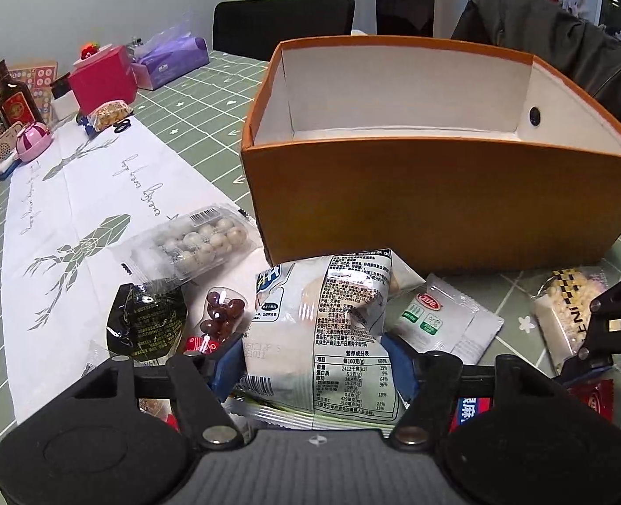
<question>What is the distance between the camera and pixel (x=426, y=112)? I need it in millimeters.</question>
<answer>Maybe 339 mm.</answer>
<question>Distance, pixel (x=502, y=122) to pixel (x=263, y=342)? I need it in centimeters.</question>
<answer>Around 38.6 cm.</answer>
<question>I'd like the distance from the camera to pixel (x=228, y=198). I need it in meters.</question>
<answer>0.305 m from the camera.</answer>
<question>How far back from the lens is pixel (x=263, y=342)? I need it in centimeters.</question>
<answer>About 13.0 cm.</answer>
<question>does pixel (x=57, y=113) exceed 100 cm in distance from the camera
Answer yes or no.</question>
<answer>no</answer>
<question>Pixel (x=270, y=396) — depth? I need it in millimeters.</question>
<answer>Pixel (x=270, y=396) sits about 126 mm away.</answer>
